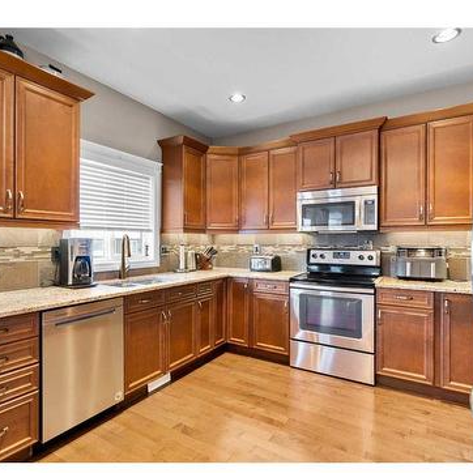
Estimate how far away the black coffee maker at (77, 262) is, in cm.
239.3
